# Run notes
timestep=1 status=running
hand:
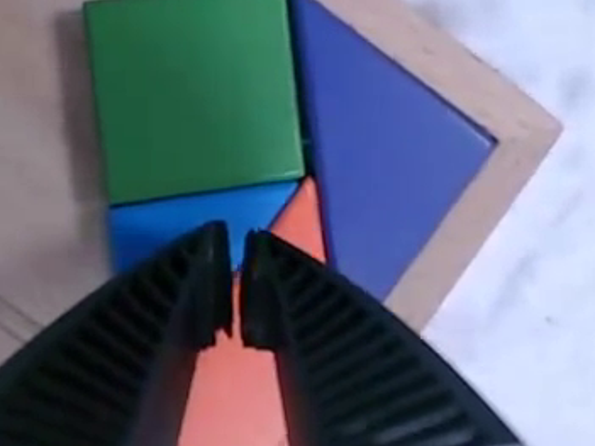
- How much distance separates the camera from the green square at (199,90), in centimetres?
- 13.1 cm
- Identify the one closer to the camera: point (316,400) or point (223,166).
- Point (316,400)
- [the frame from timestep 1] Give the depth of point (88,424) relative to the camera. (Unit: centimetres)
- 8.8 cm
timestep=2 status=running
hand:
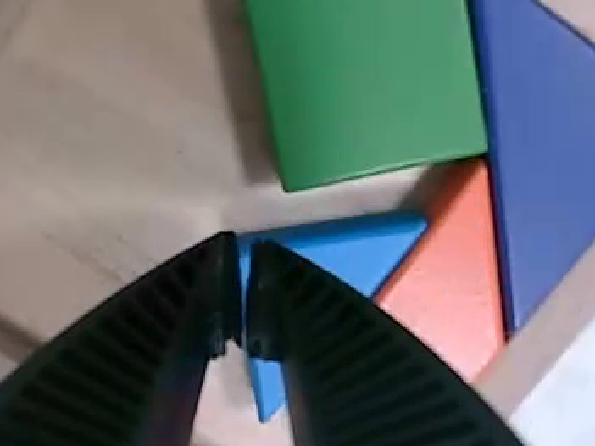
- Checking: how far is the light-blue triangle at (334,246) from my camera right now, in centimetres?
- 13.2 cm
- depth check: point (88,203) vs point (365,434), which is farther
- Point (88,203)
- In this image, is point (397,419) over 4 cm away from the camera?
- Yes
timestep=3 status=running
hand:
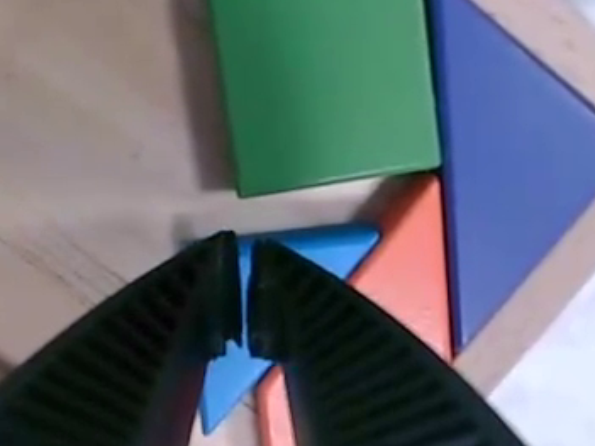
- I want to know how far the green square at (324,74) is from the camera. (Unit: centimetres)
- 12.2 cm
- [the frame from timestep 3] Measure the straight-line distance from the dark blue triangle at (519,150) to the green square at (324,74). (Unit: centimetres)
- 3.6 cm
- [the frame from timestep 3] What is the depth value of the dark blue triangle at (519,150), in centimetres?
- 12.9 cm
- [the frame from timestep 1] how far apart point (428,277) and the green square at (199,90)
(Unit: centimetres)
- 5.3 cm
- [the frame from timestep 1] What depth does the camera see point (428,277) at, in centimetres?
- 14.1 cm
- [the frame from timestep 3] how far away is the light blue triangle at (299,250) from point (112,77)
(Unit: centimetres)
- 4.3 cm
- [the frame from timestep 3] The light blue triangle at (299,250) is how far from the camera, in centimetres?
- 13.2 cm
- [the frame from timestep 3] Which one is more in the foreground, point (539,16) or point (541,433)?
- Point (539,16)
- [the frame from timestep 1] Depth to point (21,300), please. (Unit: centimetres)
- 13.8 cm
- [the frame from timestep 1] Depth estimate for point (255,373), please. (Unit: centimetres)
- 14.2 cm
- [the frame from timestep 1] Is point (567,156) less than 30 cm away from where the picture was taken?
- Yes
